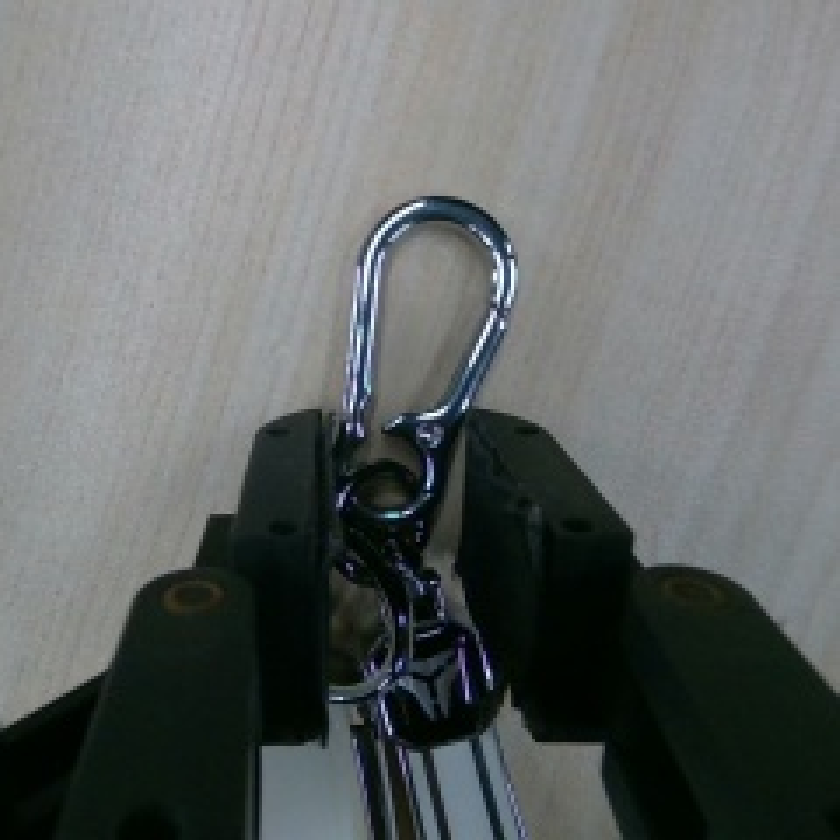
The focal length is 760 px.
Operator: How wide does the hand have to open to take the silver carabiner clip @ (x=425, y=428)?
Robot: approx. 1.8 centimeters
